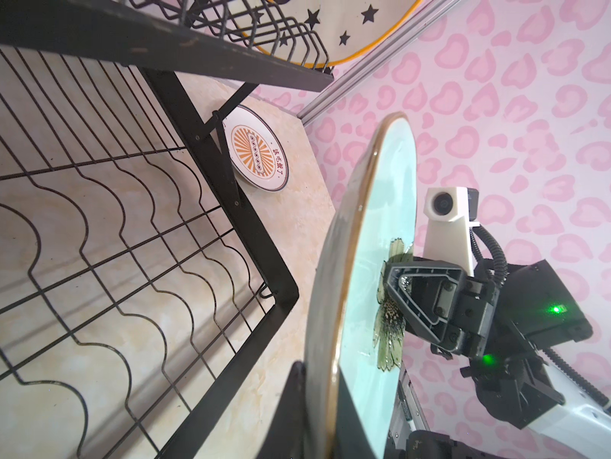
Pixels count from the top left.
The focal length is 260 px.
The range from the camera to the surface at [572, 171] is 52 cm.
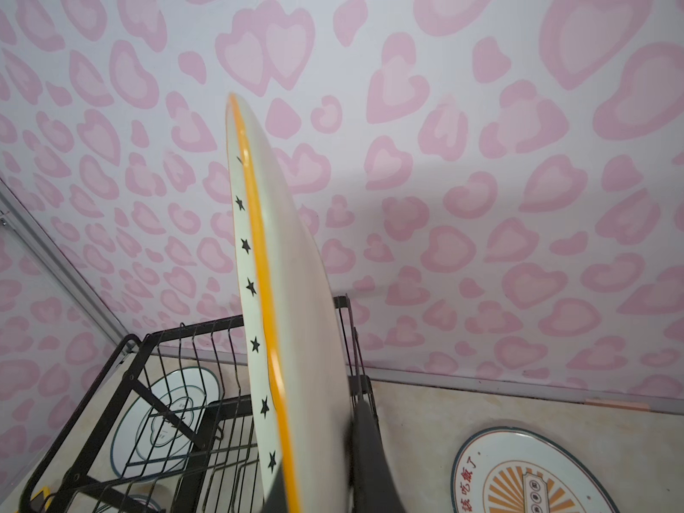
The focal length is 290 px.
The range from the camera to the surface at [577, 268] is 37 cm.
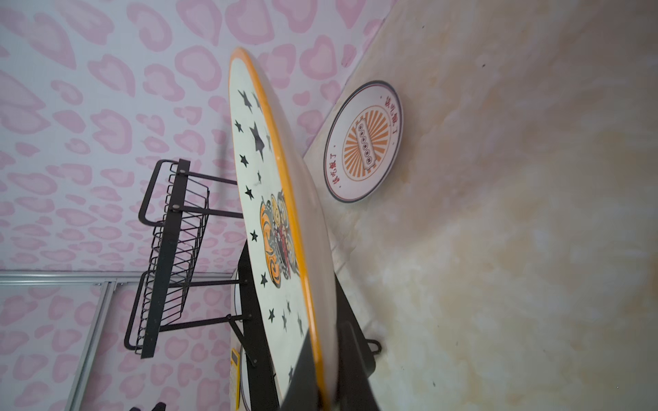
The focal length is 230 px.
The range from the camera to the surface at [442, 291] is 24 cm.
